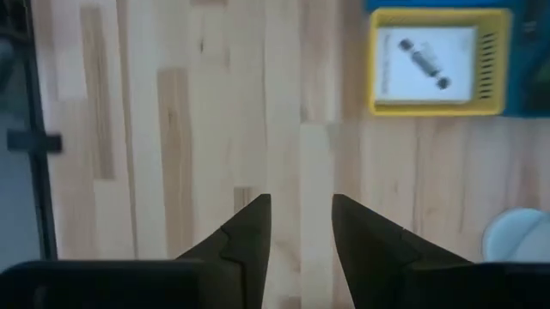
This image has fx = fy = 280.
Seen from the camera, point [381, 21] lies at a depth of 12.0 in.
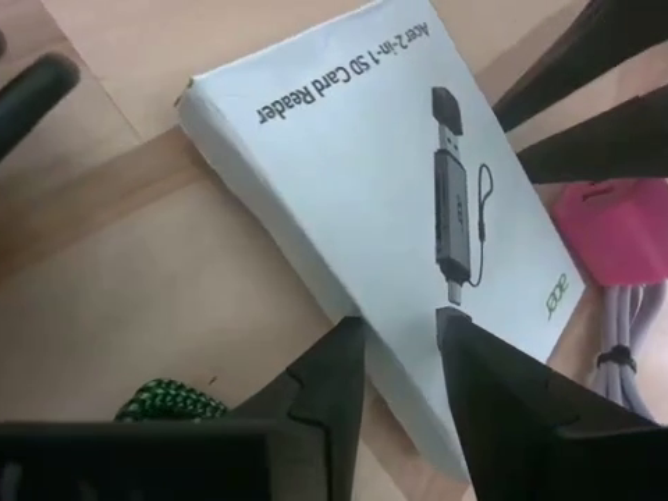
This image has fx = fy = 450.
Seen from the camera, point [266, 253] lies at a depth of 4.6 in.
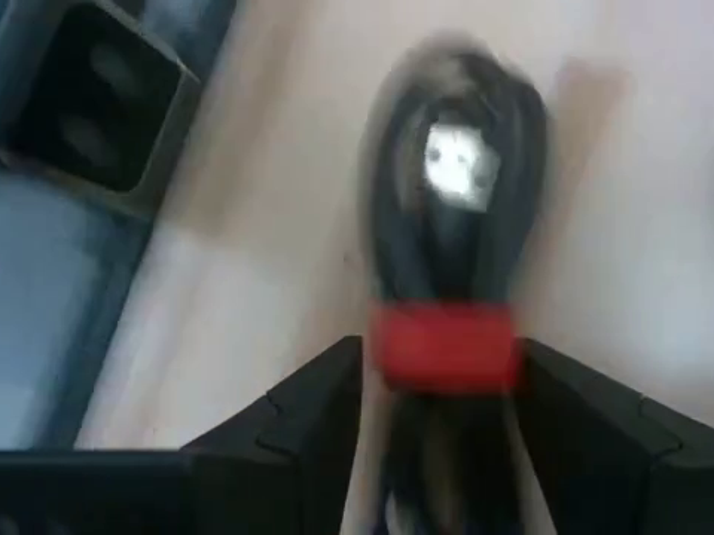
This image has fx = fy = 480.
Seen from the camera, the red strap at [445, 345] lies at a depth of 3.5 in.
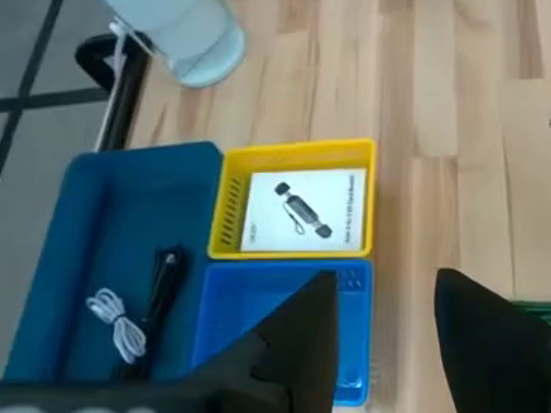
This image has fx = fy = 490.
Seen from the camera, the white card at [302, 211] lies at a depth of 18.1 in.
